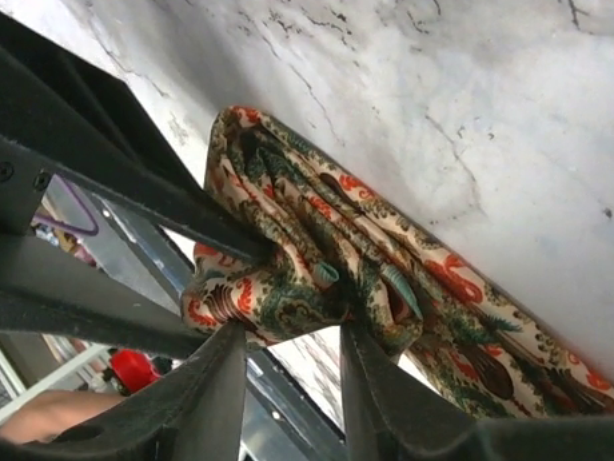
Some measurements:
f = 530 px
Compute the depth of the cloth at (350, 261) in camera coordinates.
13.4 cm.
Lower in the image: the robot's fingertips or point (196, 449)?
Point (196, 449).
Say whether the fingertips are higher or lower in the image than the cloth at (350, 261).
Lower.
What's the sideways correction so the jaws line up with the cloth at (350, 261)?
Right: 1.6 cm.
